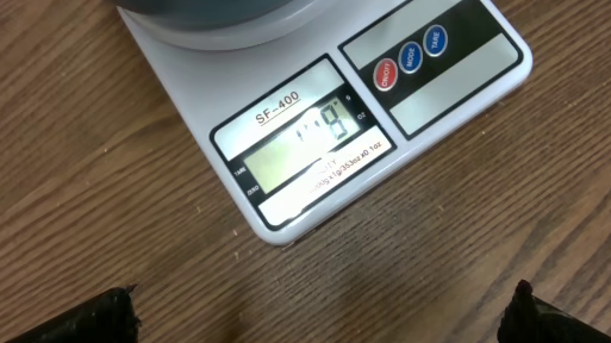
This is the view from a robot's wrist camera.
The forward offset of the white scale at (317, 107) from the gripper's fingertips along the tool axis is 4.0 inches.
Pointing the fingers straight at the white scale at (317, 107) calls for a shift of 0.1 inches to the left and 0.8 inches up.
